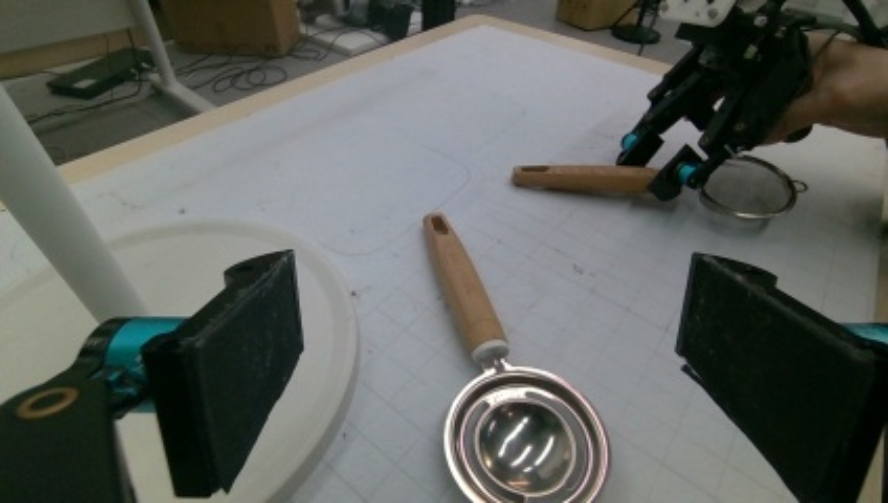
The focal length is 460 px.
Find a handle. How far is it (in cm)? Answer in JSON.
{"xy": [482, 334], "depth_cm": 23.7}
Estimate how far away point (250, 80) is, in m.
2.00
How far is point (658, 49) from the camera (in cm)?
256.5
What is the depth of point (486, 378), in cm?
22.8
